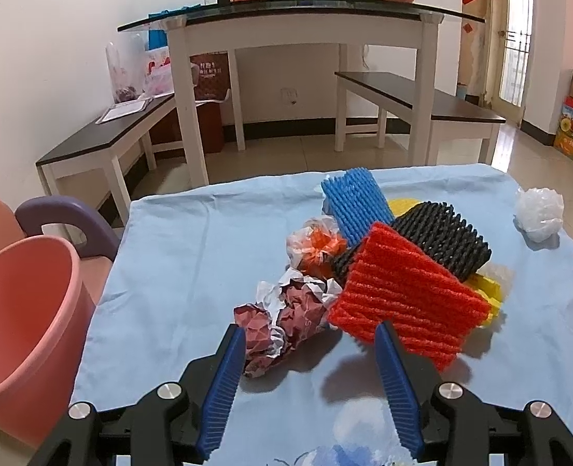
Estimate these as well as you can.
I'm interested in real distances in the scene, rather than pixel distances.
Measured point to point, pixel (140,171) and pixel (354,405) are 173 centimeters apart.
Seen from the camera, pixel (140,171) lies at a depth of 161 centimeters.
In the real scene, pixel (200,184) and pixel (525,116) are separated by 286 centimeters, point to point.
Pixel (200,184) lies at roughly 82 centimeters from the camera.
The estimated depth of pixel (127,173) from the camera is 148 centimeters.
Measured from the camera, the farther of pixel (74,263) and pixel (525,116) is pixel (525,116).
